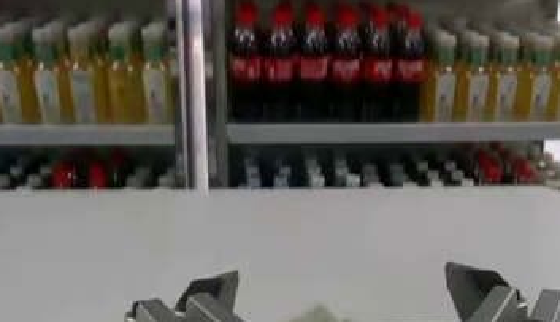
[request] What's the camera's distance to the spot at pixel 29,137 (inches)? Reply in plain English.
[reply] The spot at pixel 29,137 is at a depth of 44.4 in.
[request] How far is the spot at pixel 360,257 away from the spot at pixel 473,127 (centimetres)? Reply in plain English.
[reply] The spot at pixel 360,257 and the spot at pixel 473,127 sit about 77.5 cm from each other.
